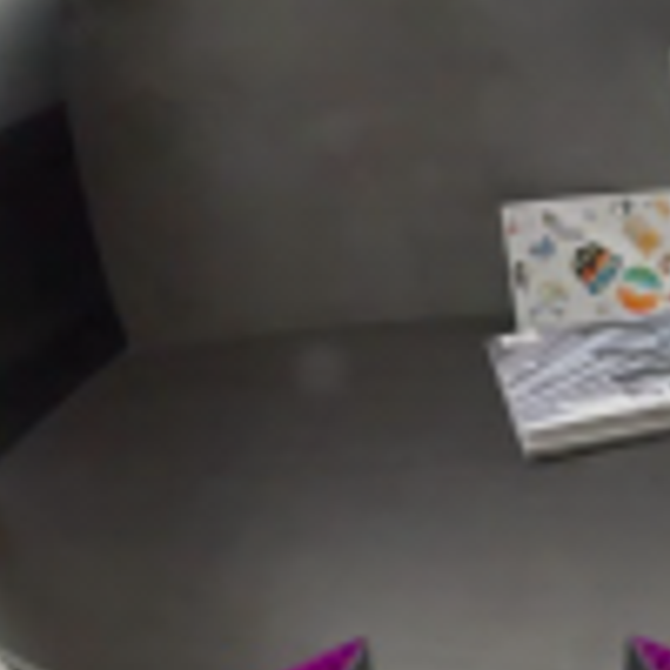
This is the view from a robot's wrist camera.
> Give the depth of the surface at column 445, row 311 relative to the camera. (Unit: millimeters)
Maybe 771 mm.
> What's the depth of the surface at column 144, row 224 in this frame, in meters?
Its depth is about 0.921 m.
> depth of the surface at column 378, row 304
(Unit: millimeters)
Approximately 807 mm.
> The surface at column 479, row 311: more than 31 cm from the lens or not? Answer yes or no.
Yes
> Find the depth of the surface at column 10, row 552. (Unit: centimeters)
The camera is 50.7 cm from the surface at column 10, row 552.
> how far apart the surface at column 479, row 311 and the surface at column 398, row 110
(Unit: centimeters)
Estimated: 28.3 cm.
